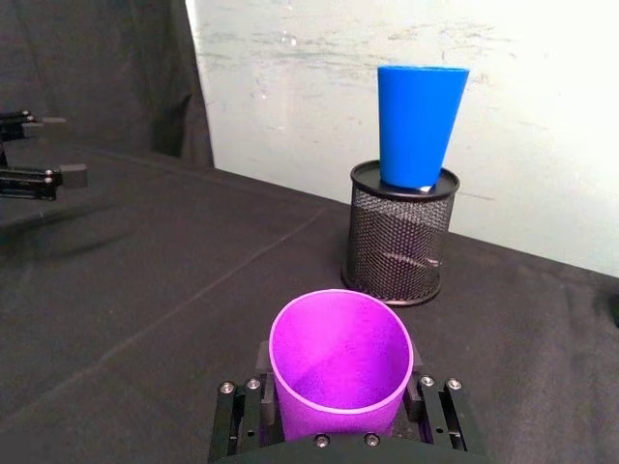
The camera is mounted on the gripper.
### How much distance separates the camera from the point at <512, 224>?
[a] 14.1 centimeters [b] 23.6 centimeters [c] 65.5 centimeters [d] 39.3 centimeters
c

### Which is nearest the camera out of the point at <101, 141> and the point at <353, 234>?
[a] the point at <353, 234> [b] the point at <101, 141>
a

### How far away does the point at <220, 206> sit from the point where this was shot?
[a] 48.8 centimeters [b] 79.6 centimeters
a

